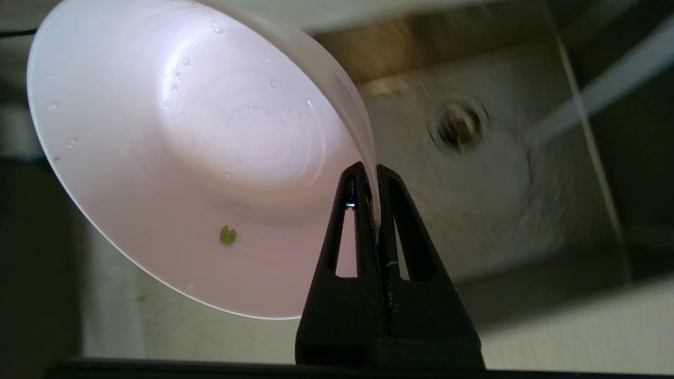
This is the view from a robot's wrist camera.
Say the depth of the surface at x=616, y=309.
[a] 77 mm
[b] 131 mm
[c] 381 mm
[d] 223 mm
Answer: [c] 381 mm
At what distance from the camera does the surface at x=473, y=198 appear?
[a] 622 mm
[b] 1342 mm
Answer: [a] 622 mm
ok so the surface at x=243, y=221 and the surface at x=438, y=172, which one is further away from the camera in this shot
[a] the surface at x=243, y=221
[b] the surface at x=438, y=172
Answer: [b] the surface at x=438, y=172
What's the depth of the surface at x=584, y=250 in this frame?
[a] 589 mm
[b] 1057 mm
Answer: [a] 589 mm
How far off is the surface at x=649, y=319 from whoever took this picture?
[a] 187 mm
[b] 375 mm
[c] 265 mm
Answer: [b] 375 mm
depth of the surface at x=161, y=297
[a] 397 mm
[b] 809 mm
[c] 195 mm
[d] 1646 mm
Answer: [a] 397 mm
